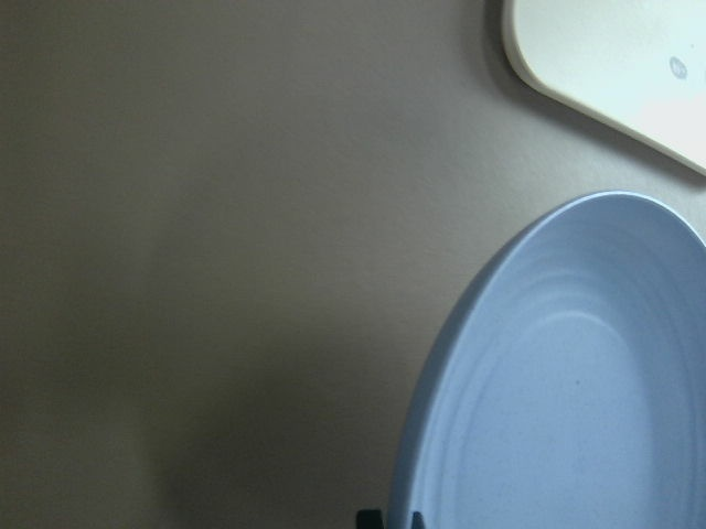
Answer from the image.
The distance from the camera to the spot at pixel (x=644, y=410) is 9.4 inches.
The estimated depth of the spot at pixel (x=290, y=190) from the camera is 8.4 inches.
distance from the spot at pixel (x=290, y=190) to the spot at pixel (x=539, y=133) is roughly 6.6 inches
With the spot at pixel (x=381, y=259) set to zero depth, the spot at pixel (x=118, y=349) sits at -2.4 inches.
